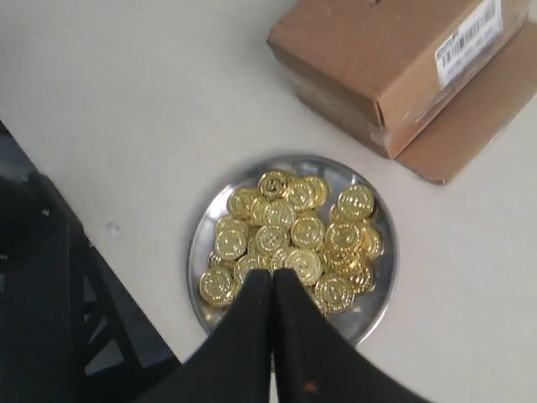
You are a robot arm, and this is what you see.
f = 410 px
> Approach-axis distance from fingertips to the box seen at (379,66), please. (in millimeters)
230 millimeters
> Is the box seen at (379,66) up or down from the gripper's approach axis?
up
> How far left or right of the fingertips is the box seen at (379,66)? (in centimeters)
9 centimeters right
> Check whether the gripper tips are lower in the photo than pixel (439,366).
no
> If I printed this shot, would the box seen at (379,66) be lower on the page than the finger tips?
no
